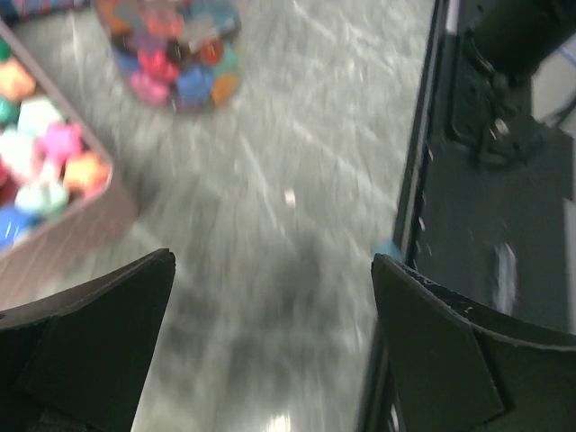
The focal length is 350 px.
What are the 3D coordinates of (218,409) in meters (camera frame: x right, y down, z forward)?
(-0.036, 0.099, 0.181)

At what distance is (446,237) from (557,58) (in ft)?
0.806

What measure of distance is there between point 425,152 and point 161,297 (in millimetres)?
217

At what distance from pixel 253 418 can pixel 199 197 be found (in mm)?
129

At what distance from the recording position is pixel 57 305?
0.278ft

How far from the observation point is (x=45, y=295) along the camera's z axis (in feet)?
0.606

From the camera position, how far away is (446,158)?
0.868ft

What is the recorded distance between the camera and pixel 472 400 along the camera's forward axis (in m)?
0.070

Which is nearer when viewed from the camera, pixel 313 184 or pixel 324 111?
pixel 313 184

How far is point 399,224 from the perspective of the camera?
0.240 meters

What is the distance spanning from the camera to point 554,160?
282mm

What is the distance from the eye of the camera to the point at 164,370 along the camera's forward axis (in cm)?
18.3

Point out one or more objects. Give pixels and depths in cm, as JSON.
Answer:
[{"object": "candies", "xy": [171, 54], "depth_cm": 18.8}]

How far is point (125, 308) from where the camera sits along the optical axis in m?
0.106

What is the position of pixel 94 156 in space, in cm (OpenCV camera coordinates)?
(-10.8, -3.5, 19.7)

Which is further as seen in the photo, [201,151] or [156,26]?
[201,151]

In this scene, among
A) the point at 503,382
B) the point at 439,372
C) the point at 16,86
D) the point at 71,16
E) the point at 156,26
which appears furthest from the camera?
the point at 71,16

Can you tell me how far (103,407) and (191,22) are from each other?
0.575 feet
